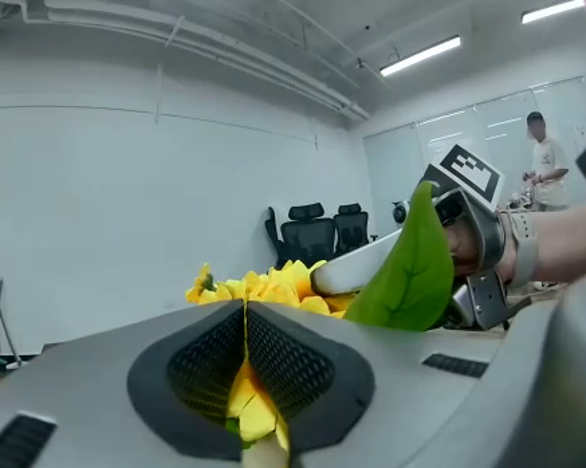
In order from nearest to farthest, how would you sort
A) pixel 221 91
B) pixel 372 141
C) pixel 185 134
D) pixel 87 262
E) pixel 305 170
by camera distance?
pixel 87 262 → pixel 185 134 → pixel 221 91 → pixel 305 170 → pixel 372 141

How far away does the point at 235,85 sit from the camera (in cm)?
186.6

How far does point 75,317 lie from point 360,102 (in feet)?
16.602

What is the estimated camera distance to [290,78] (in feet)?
6.313

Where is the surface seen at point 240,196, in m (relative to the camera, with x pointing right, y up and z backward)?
(-0.530, 0.379, -1.992)

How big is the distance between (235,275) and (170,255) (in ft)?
2.235

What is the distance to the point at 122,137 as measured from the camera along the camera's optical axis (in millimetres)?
1123

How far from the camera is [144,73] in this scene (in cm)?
113.9

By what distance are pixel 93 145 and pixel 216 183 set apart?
1.135 m

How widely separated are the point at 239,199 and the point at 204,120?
0.888 metres

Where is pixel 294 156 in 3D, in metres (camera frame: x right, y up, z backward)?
(0.042, 1.026, -2.571)

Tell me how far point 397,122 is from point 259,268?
3364 mm

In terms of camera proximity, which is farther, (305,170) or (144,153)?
(305,170)

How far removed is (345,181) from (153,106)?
122.47 inches

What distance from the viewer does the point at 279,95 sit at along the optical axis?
2.385 metres

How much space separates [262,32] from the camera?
1.881 metres

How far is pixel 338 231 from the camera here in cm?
292.3

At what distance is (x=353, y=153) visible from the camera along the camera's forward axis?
12.365 feet

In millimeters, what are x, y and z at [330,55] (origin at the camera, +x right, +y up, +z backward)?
(780, 2895, -2619)

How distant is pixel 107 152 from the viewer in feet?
3.475

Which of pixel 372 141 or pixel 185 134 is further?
pixel 372 141

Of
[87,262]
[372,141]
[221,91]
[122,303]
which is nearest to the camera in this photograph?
[87,262]
